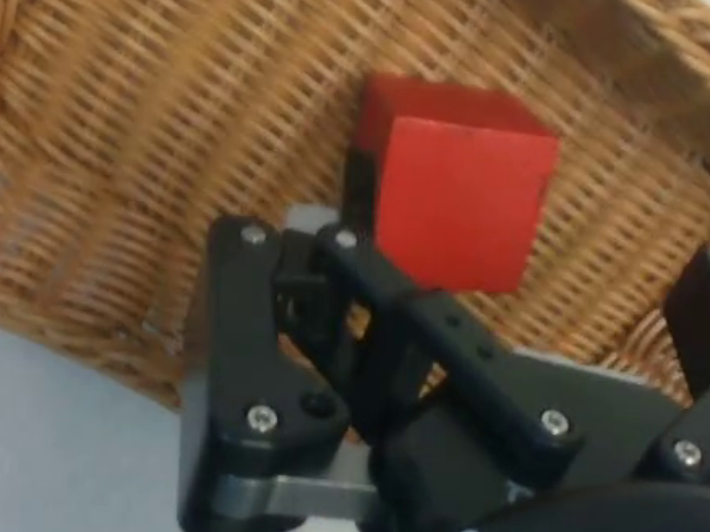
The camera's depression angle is 63 degrees.
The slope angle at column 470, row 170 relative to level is 6 degrees.
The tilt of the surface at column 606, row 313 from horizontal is 1 degree.
